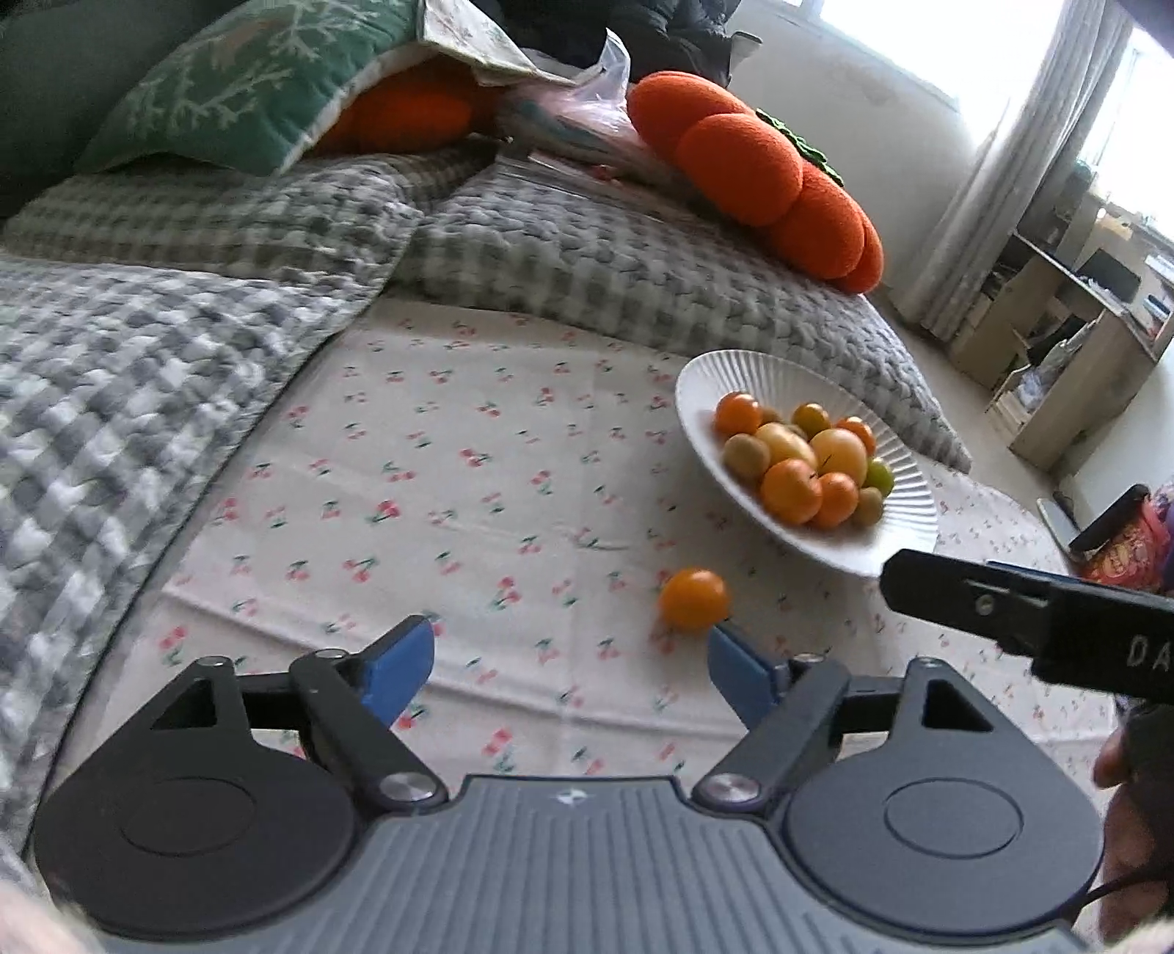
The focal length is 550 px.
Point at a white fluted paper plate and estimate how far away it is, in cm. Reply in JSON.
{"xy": [784, 385], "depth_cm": 40.7}
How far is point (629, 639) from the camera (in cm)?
26.2
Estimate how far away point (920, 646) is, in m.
0.309
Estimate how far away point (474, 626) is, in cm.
24.5
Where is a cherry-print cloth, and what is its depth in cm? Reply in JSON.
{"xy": [499, 475], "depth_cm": 31.0}
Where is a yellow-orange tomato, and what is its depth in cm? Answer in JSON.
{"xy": [695, 601], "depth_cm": 26.0}
